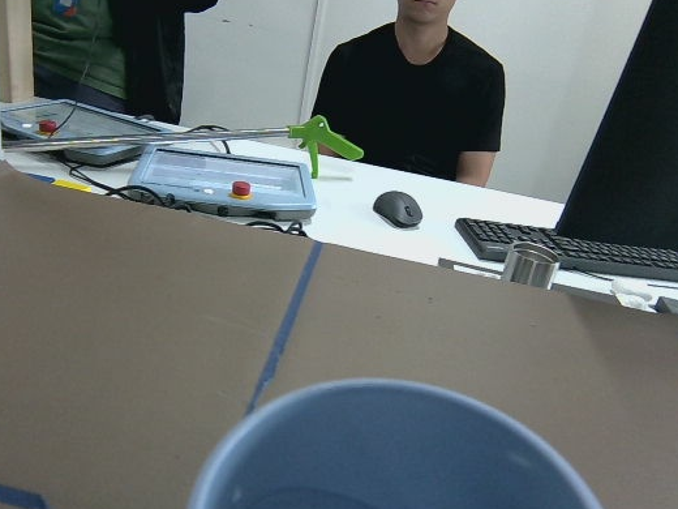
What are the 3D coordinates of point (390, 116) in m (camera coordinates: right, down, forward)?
(0.126, -0.337, 1.480)

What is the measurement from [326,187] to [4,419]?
84.7 centimetres

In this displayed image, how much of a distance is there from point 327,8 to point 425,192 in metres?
1.453

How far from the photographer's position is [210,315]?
49.8 cm

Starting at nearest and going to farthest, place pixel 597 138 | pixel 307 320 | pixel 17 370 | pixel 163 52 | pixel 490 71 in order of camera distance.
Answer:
pixel 17 370 < pixel 307 320 < pixel 597 138 < pixel 490 71 < pixel 163 52

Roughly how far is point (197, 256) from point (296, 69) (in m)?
2.052

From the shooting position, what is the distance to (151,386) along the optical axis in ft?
1.329

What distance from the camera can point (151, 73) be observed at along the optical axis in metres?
1.597

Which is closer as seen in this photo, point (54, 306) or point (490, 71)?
point (54, 306)

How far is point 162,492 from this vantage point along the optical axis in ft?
1.080

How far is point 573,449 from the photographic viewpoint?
43.0 cm

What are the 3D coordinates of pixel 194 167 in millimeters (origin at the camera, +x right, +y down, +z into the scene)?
(-249, -150, 1036)

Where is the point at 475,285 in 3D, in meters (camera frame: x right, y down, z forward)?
(0.144, 0.032, 0.643)

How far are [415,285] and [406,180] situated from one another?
0.687 m

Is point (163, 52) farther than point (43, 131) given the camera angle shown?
Yes

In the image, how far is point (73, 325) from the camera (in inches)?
17.70

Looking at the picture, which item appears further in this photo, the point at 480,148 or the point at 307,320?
the point at 480,148

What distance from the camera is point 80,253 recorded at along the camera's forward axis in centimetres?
54.8

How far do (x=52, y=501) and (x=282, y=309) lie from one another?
0.250 metres

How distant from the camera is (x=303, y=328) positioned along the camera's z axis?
1.660 feet

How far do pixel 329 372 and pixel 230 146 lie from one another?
82.4 cm

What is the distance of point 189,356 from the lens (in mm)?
442

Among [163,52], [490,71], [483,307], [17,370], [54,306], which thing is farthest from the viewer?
[163,52]
